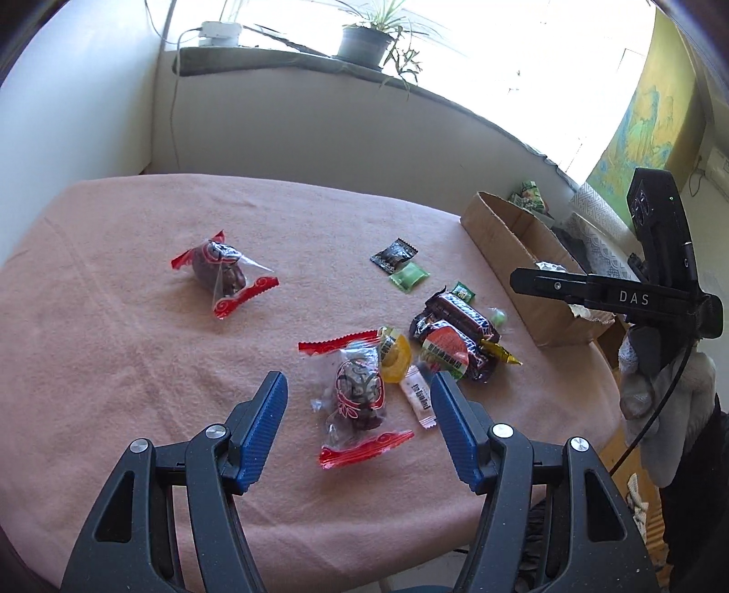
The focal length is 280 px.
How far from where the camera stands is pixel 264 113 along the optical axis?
54.8 cm

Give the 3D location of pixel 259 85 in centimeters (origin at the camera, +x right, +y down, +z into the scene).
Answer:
(-23.9, -52.0, 48.6)

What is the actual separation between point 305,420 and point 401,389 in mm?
73

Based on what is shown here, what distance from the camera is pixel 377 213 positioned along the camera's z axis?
358mm

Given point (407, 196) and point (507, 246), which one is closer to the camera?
point (507, 246)

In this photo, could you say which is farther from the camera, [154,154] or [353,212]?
[154,154]

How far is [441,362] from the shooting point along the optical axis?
0.657 ft

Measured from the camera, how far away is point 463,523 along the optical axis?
13.2cm

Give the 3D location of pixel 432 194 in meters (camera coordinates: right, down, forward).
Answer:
(0.241, -0.357, 0.849)

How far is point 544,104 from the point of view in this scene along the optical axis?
4.007 feet

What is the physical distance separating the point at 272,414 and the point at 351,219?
0.27m

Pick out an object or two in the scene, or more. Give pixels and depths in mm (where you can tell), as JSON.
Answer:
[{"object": "red-ended clear date packet", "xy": [358, 402]}, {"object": "pink cloth table", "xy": [136, 319], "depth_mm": 157}, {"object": "potted plant", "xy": [364, 41]}]

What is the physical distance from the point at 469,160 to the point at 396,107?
0.31 m

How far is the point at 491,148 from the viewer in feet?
2.42

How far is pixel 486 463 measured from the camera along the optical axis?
64 millimetres

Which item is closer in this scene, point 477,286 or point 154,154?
point 477,286

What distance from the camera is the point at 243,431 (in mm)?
75

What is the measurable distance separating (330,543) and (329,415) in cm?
8.0
